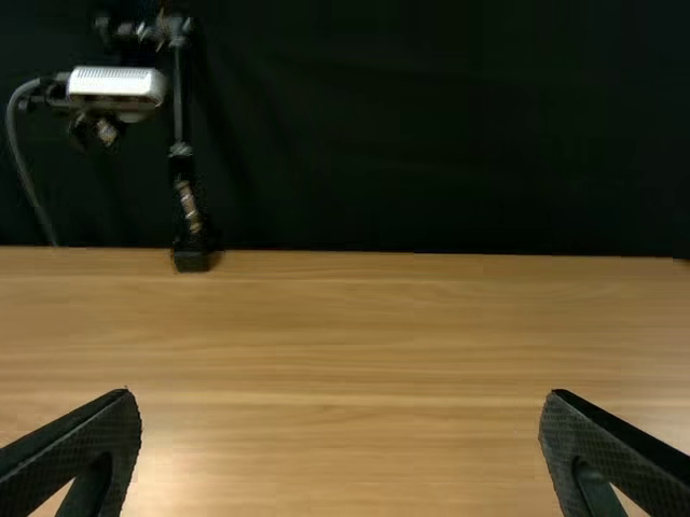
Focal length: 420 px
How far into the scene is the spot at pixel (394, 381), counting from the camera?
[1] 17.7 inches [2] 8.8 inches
[1] 17.7 inches
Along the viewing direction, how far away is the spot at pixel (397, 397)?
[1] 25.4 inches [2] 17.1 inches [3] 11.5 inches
[2] 17.1 inches
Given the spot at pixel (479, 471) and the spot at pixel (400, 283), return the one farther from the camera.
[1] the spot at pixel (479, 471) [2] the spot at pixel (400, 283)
[2] the spot at pixel (400, 283)
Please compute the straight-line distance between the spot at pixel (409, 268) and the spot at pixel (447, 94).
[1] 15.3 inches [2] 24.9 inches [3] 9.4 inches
[3] 9.4 inches
